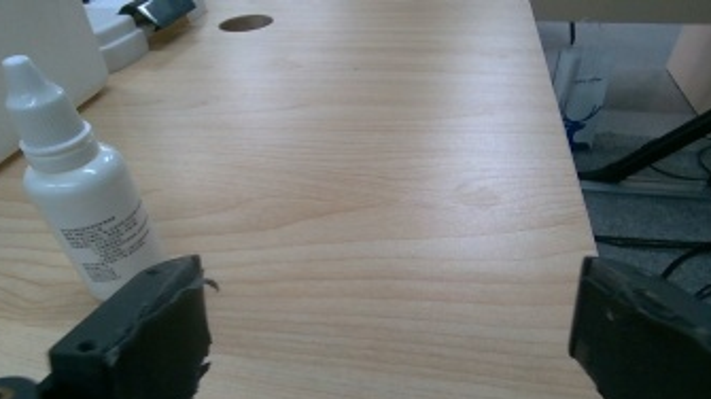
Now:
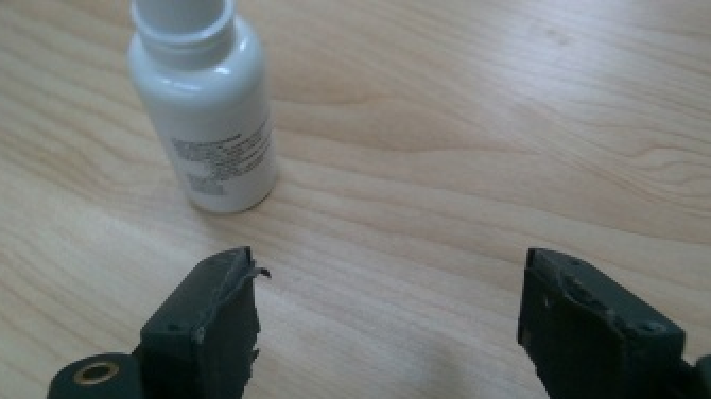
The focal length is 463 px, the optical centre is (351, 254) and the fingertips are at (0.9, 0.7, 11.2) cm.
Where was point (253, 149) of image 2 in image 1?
[131, 232]
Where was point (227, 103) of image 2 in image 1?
[96, 190]
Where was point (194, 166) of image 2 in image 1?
[84, 253]
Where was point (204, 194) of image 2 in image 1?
[102, 282]
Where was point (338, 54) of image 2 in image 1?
[216, 183]
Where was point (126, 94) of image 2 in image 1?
[47, 244]
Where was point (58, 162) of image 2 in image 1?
out of view
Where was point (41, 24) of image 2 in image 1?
out of view
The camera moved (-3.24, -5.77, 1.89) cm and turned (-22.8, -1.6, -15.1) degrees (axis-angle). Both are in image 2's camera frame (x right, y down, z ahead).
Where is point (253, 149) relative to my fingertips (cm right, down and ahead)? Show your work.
Match in image 1: (131, 232)
Lens distortion: small
Corrected for the turn = (131, 232) rotated by (22.8, 1.6, 15.1) degrees = (160, -29)
Parallax in y = -29 - 149 = -178 px
Pixels from centre = -29 - 254 = -283 px
Depth = (focal length · move down - pixels from centre · move ahead) / parallax = (463 · (-5.77) - (-283) · 1.89) / (-178) = (-2671.51 - (-534.87)) / (-178) = -2136.64 / (-178) = 12.0 cm
Right of the camera = (x - centre x) · depth / focal length = (253 - 351) · 12.0 / 463 = -2.5 cm
Down from the camera = (y - centre y) · depth / focal length = (149 - 254) · 12.0 / 463 = -2.7 cm
From the fingertips = (right, down, depth) - fingertips = (-2.5, -2.7, 12.0) - (0.9, 0.7, 11.2) = (-3.4, -3.4, 0.8) cm
Is that point where the fingertips would close? no
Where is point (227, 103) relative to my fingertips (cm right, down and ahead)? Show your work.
Match in image 1: (96, 190)
Lens distortion: small
Corrected for the turn = (96, 190) rotated by (22.8, 1.6, 15.1) degrees = (124, -95)
Parallax in y = -95 - 103 = -198 px
Pixels from centre = -95 - 254 = -349 px
Depth = (focal length · move down - pixels from centre · move ahead) / parallax = (463 · (-5.77) - (-349) · 1.89) / (-198) = (-2671.51 - (-659.61)) / (-198) = -2011.9 / (-198) = 10.2 cm
Right of the camera = (x - centre x) · depth / focal length = (227 - 351) · 10.2 / 463 = -2.7 cm
Down from the camera = (y - centre y) · depth / focal length = (103 - 254) · 10.2 / 463 = -3.3 cm
From the fingertips = (right, down, depth) - fingertips = (-2.7, -3.3, 10.2) - (0.9, 0.7, 11.2) = (-3.6, -4.0, -1.0) cm
Is that point where the fingertips would close? no
